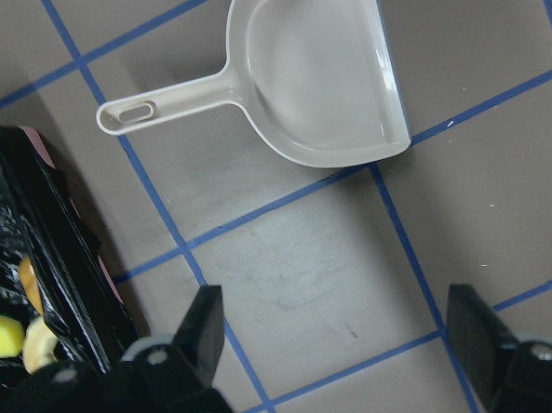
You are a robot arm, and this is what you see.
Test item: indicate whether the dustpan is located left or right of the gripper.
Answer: left
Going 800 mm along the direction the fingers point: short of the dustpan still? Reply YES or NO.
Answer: NO
